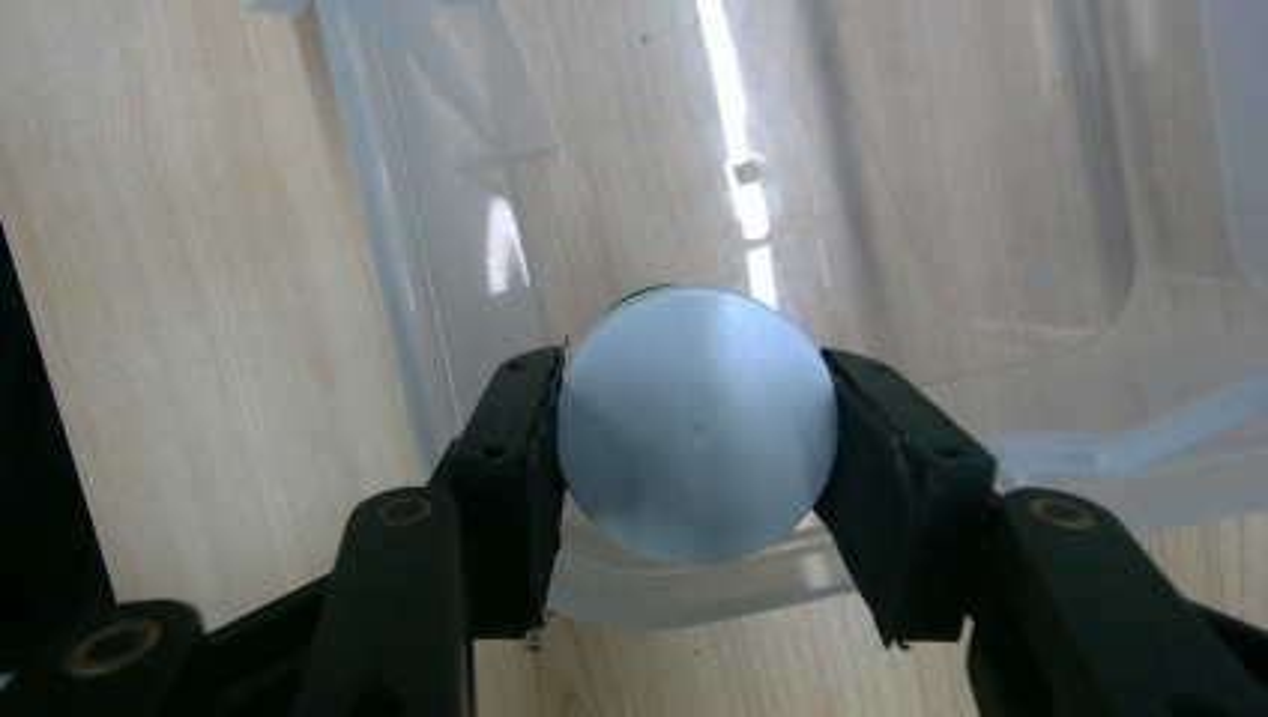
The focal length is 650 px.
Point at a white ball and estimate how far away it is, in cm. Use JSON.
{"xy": [698, 398], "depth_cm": 8.5}
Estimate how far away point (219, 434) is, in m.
0.20
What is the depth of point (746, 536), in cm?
8.7
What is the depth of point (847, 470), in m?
0.09
